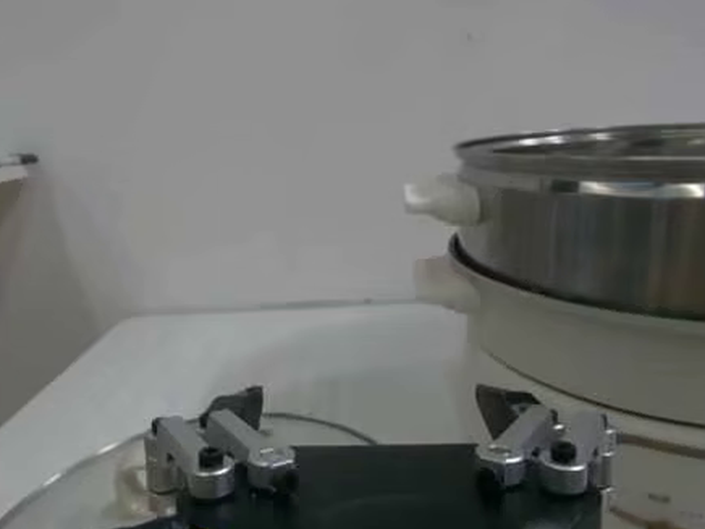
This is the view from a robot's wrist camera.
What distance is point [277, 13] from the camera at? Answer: Approx. 619 mm
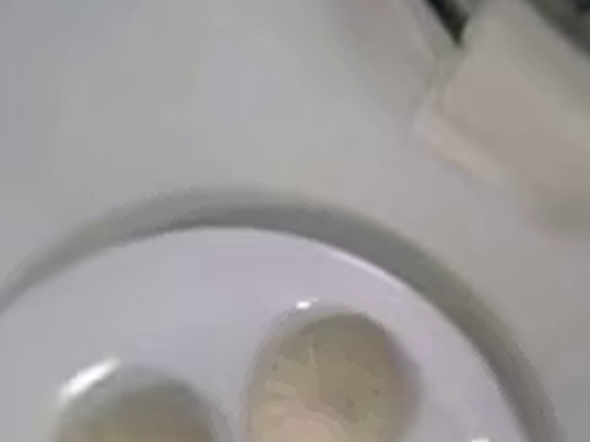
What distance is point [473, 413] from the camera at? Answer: Approx. 420 mm
